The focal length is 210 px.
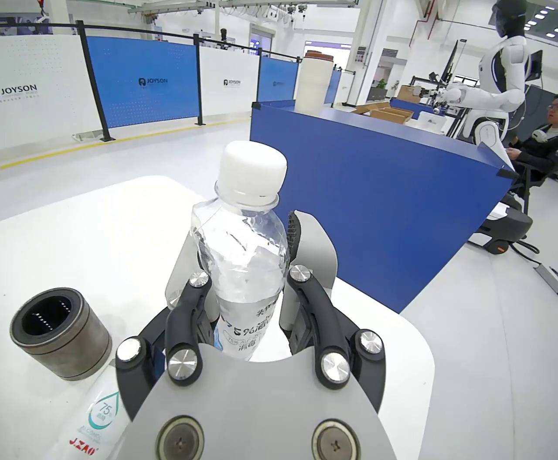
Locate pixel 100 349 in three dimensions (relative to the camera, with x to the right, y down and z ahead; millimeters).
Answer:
(-148, 113, 189)

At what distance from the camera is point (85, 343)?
170 millimetres

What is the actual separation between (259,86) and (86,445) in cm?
423.6

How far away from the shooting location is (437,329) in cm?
92.9

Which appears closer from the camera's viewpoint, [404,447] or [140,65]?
[404,447]

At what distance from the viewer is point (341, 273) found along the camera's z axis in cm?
72.2

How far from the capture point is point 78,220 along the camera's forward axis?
13.89 inches

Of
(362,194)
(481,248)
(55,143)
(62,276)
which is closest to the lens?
(62,276)

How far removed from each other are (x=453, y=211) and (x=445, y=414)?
2.570ft

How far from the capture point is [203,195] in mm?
1681

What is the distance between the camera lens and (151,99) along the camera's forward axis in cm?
249.1

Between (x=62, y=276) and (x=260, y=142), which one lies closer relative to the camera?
(x=62, y=276)

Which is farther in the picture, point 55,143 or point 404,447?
point 55,143

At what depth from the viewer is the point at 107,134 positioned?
7.760 ft

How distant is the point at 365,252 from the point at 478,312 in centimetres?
101.5

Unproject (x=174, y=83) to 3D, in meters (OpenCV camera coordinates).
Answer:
(-1.108, -1.758, 2.570)

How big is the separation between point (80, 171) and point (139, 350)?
94.61 inches

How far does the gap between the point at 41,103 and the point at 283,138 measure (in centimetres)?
262.6

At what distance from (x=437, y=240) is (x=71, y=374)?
0.68 m

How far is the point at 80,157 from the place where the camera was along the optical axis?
2.05 meters

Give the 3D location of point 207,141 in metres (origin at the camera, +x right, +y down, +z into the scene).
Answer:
(-0.732, -1.081, 2.721)

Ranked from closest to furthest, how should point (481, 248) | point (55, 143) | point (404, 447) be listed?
point (404, 447) < point (481, 248) < point (55, 143)

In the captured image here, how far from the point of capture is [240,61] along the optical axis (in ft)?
10.02
